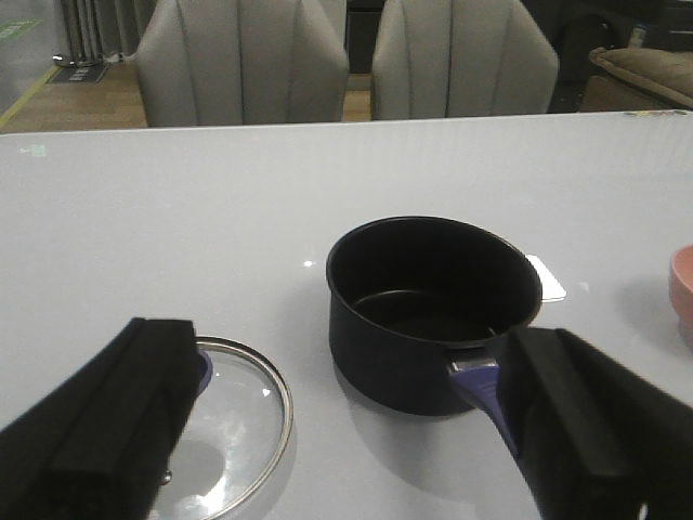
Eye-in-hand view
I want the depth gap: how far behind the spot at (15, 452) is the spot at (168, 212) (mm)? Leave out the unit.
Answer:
574
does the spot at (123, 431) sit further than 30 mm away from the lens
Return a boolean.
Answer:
True
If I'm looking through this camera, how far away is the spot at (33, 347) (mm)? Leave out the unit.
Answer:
452
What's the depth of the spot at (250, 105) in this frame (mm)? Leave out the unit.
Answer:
1321
